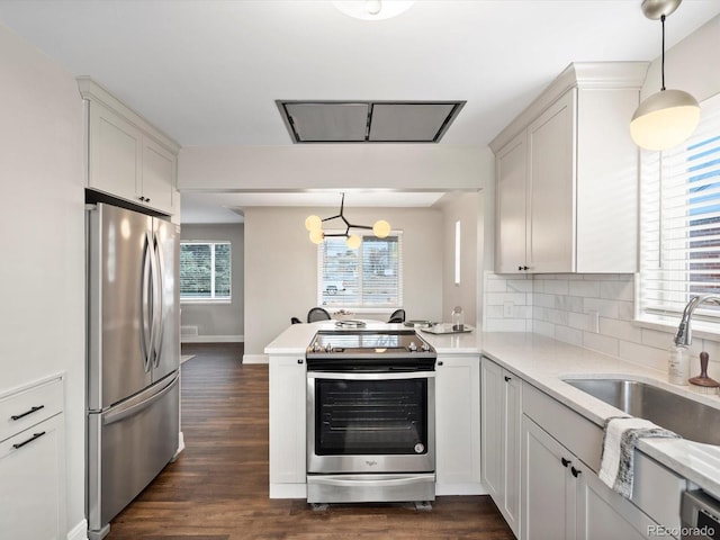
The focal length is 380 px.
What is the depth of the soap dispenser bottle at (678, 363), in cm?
153.2
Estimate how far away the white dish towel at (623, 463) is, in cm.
113.3
